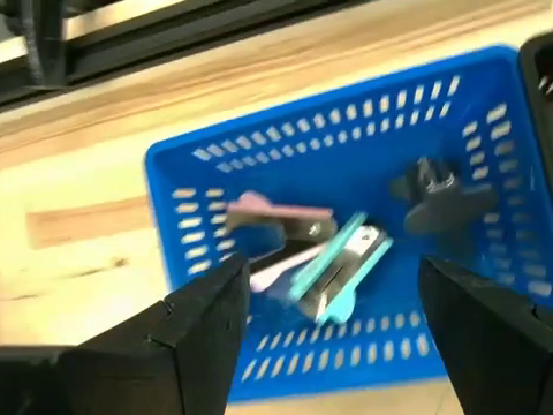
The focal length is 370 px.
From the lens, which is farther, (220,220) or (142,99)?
(142,99)

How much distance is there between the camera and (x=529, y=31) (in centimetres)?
18.0

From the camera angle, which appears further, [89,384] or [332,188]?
[332,188]

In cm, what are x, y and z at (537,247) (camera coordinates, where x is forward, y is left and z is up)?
(13.4, -9.9, -1.5)

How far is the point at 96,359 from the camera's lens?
4.1cm

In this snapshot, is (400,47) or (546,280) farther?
(400,47)

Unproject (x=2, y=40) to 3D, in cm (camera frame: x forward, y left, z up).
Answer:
(25.9, 18.2, 11.1)

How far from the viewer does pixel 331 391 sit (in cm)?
14.3

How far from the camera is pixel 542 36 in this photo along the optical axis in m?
0.126

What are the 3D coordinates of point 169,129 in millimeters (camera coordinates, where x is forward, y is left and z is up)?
(231, 64, 47)

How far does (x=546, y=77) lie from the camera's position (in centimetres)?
14.7

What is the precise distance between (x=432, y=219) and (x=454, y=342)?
0.079m

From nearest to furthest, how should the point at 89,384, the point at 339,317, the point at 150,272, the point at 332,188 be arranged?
the point at 89,384 < the point at 339,317 < the point at 332,188 < the point at 150,272

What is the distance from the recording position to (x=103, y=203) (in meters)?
0.243

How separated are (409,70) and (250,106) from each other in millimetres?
102

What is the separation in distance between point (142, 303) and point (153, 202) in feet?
0.315

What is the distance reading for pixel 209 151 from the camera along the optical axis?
0.579ft

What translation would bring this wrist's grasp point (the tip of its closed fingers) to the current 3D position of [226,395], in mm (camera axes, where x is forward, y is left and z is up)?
(-22, 29, -23)

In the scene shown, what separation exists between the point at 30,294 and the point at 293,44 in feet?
0.768

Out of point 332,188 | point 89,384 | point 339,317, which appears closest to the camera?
point 89,384

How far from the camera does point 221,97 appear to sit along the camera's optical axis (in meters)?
0.222

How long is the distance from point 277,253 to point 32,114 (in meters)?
0.194

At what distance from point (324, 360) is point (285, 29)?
6.92 inches

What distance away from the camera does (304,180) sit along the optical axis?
8.08 inches

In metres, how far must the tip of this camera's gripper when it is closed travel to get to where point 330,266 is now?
0.074

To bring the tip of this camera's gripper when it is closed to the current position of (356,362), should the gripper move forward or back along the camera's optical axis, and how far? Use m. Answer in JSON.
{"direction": "forward", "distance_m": 0.046}

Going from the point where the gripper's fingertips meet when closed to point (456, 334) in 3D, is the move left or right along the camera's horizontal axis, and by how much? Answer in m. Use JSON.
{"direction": "right", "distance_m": 0.023}
